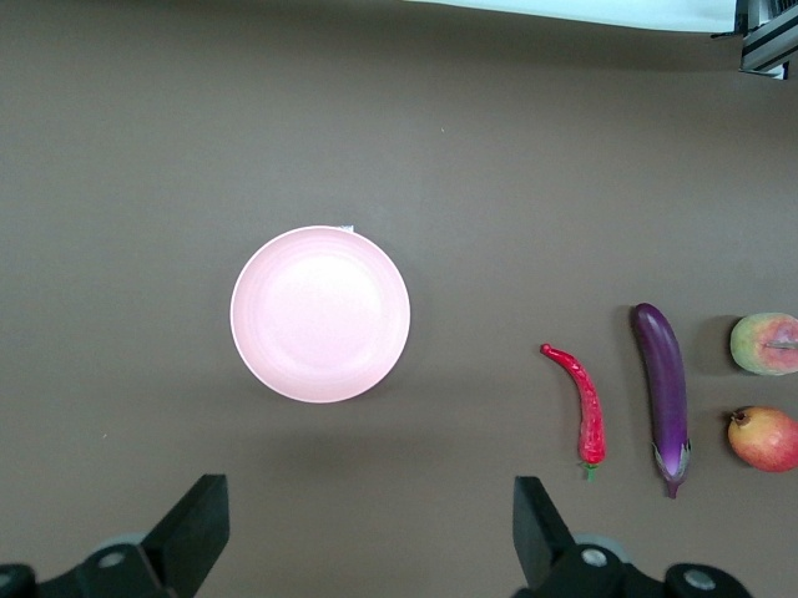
1. If I add a logo on one half, which half makes it overlap the eggplant, left or right?
Right.
2. If the arm reached for the image centre instead of the eggplant, which way would it need to shift to reach the eggplant, left or right?
Right.
